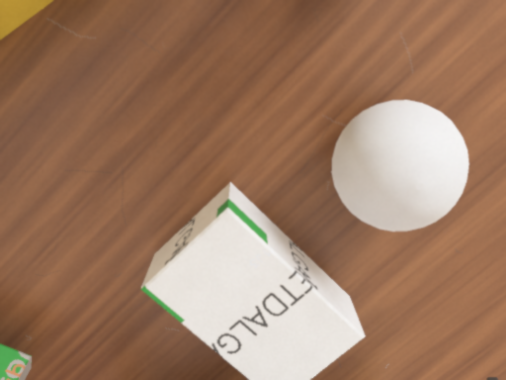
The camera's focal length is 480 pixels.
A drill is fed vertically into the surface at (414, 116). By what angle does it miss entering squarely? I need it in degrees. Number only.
61
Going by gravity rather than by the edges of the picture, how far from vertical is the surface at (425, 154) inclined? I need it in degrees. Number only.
67
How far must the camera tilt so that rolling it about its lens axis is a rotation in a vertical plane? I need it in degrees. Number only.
71
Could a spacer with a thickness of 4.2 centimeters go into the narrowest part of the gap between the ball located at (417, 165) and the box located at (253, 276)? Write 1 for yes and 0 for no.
0
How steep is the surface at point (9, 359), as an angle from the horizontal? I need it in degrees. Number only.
52
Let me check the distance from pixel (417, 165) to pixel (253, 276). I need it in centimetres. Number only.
6.0
